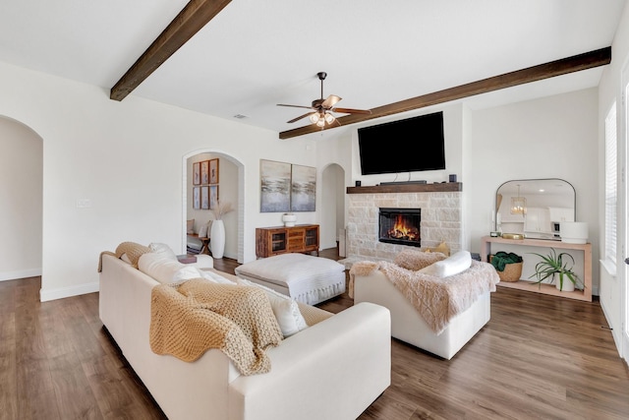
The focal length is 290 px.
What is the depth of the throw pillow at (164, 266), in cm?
192.9
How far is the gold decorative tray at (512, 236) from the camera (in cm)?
423.4
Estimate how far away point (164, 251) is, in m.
3.010
